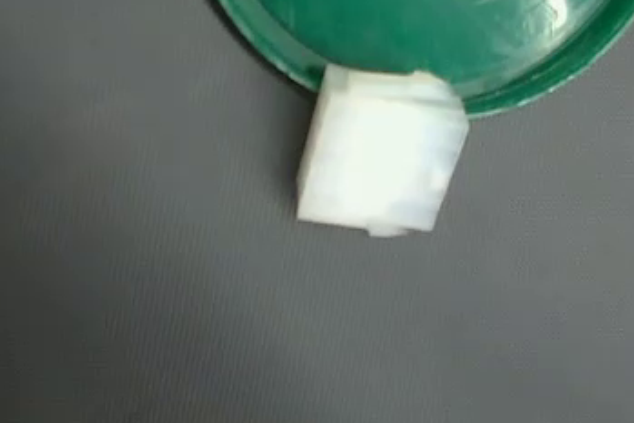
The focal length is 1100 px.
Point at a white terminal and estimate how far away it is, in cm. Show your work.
Location: (389, 133)
Opposite edges: (367, 230), (399, 75)
Size in the image = √((399 - 367)² + (230 - 75)²) = 158 px
Real size ≈ 2.7 cm
Depth = focal length × real size / size in the image = 1100 × 2.7 / 158 = 18.8 cm
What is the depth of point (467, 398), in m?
0.211
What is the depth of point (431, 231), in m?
0.204
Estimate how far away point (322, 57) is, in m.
0.193
